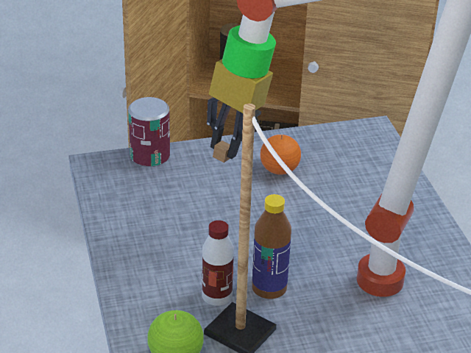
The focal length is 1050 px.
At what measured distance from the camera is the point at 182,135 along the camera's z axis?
2.887 meters

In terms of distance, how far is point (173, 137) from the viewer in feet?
9.284

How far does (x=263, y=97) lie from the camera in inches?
63.62

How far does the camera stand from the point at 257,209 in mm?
1831

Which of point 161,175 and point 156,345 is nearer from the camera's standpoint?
point 156,345

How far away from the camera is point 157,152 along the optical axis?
74.83 inches

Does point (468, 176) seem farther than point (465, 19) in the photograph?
Yes

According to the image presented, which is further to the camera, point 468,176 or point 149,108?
point 468,176

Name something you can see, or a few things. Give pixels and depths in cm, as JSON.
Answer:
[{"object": "can", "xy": [149, 132], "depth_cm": 186.9}, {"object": "cube", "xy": [221, 151], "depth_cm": 167.4}]

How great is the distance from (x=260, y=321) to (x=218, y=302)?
0.080 m

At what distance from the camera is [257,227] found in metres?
1.589

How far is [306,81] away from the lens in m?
2.719

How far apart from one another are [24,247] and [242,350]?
1395 mm

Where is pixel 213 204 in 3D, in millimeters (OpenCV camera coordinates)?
(-39, 49, 1839)

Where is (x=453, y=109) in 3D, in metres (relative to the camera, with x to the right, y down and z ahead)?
(0.711, -0.217, 3.408)

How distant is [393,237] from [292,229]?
250 mm

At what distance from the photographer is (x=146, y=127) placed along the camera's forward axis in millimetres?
1863

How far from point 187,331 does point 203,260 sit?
0.462ft
